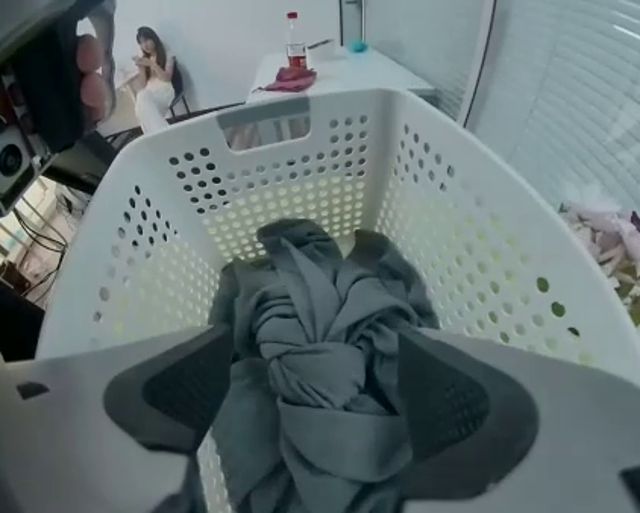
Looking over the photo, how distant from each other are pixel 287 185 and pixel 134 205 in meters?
0.145

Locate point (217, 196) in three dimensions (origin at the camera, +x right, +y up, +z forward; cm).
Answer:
(-10.4, 5.8, 21.3)

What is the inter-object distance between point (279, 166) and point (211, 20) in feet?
8.519

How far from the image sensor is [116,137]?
195.3 centimetres

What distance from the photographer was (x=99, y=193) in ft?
0.362

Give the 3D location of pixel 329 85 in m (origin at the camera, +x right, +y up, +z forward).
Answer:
(0.039, 0.542, 0.610)

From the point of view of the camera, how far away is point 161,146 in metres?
0.154

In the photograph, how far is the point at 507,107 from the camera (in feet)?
1.223

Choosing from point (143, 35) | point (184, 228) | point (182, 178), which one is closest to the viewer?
point (182, 178)

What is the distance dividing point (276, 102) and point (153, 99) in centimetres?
233.2

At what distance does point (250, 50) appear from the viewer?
65.48 inches

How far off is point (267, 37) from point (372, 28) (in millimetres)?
1387

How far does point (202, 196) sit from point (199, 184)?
13 millimetres

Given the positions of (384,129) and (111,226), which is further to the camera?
(384,129)

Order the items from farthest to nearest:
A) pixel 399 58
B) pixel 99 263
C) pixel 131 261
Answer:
pixel 399 58 > pixel 131 261 > pixel 99 263

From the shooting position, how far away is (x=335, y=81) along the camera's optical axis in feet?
2.069

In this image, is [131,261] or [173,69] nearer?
[131,261]

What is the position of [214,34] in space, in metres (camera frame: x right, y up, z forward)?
(-1.024, 2.128, 1.457)

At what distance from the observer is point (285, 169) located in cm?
21.2

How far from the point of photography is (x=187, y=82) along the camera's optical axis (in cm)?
182.5

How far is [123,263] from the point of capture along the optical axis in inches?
5.35

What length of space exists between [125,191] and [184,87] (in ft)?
9.307

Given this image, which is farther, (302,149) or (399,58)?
(399,58)
